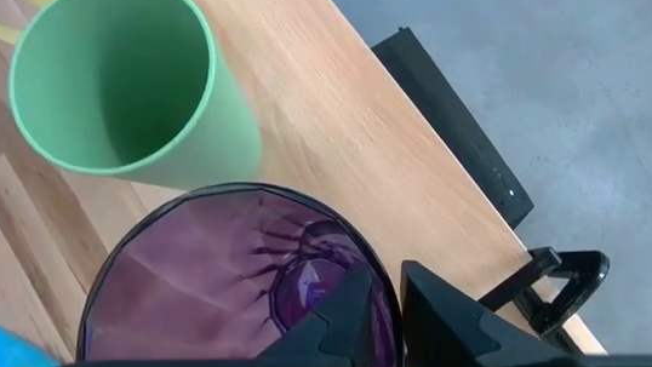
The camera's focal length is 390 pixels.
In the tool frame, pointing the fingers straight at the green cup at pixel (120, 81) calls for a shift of 13 cm to the left and 5 cm up.
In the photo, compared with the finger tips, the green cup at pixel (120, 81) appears higher.
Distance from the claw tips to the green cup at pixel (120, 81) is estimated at 19 cm.
